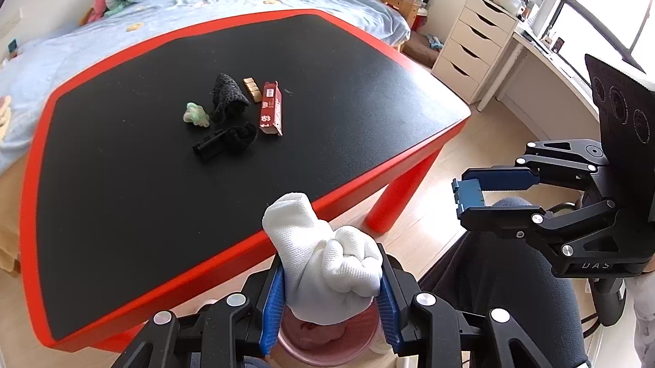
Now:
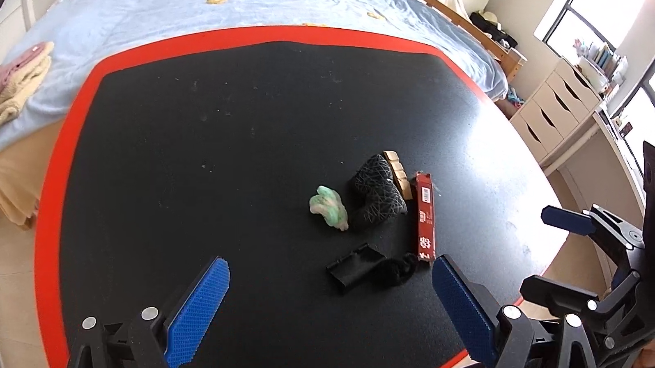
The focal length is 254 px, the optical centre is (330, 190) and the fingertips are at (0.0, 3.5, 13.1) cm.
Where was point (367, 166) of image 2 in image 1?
[215, 82]
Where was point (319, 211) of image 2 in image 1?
[187, 117]
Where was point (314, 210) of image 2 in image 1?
[185, 118]
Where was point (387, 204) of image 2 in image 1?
[225, 96]
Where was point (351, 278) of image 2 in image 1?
[205, 145]
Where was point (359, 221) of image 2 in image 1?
[213, 116]
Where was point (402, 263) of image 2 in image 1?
[240, 128]
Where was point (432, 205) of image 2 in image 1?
[275, 97]
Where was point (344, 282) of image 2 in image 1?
[201, 148]
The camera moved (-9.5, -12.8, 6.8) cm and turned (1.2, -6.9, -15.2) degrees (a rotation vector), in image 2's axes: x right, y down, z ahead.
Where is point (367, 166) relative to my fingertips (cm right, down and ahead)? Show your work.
Same point in image 1: (215, 82)
Lens distortion: too large to triangulate
Depth by eye ≈ 20.4 cm
Right of the camera = (x − centre x) × depth ÷ focal length = (367 − 330) × 20.4 ÷ 254 = 3.0 cm
Down from the camera = (y − centre y) × depth ÷ focal length = (166 − 190) × 20.4 ÷ 254 = -1.9 cm
Offset = (right, down, depth) − fingertips = (3.0, -1.9, 20.4) − (0.0, 3.5, 13.1) = (3.0, -5.4, 7.3) cm
If I closed now, would that point be between the fingertips? no
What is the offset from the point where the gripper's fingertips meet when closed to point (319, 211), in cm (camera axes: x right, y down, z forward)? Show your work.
Same point in image 1: (187, 117)
Lens distortion: too large to triangulate
Depth by eye ≈ 19.4 cm
Right of the camera = (x − centre x) × depth ÷ focal length = (319 − 330) × 19.4 ÷ 254 = -0.8 cm
Down from the camera = (y − centre y) × depth ÷ focal length = (211 − 190) × 19.4 ÷ 254 = 1.6 cm
Offset = (right, down, depth) − fingertips = (-0.8, 1.6, 19.4) − (0.0, 3.5, 13.1) = (-0.8, -1.9, 6.3) cm
If I closed now, would that point be between the fingertips? no
